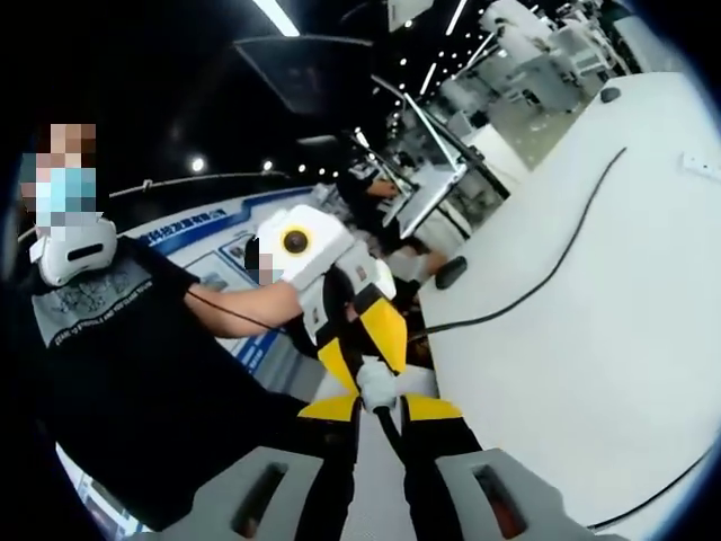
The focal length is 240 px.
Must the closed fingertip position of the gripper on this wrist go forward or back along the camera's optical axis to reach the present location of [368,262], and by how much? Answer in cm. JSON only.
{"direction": "forward", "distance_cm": 6.7}

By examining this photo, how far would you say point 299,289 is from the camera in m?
0.219

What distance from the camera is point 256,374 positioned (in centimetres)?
131.3

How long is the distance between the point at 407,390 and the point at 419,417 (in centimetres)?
33.4

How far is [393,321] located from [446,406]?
0.067 metres

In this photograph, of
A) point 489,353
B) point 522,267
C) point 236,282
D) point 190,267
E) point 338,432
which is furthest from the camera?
point 236,282

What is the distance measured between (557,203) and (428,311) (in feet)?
1.260

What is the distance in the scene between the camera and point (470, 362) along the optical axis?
1.088ft

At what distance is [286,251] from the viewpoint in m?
0.198

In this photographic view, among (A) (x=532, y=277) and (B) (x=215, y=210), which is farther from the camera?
(B) (x=215, y=210)

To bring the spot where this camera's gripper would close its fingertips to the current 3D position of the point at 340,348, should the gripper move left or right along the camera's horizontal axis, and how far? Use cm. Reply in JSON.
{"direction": "left", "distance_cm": 2.4}

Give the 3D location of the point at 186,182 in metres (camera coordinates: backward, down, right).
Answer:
(-1.839, -1.065, -2.001)

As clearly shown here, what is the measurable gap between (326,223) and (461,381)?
0.292 metres

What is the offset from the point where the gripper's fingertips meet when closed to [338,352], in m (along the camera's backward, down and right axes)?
(-0.027, -0.014, -0.026)

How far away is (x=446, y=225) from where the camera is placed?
6.022ft

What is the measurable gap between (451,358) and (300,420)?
0.348 metres

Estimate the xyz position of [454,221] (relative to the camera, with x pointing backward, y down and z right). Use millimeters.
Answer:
(-1738, -458, 646)

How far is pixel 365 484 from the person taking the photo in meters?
0.225

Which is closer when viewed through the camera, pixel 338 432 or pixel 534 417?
pixel 338 432

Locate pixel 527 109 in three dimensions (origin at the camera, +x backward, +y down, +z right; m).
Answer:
(-2.736, -3.051, 2.797)

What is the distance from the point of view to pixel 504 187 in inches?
25.63

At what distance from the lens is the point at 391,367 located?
0.132 meters

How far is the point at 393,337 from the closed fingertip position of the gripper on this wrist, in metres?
0.032

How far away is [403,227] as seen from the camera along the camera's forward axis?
0.697 meters

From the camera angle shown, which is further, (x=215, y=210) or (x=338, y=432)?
(x=215, y=210)

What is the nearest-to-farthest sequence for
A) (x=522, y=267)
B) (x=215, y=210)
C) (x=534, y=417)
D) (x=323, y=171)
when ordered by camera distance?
(x=534, y=417)
(x=522, y=267)
(x=215, y=210)
(x=323, y=171)

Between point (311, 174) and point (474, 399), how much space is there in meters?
4.726
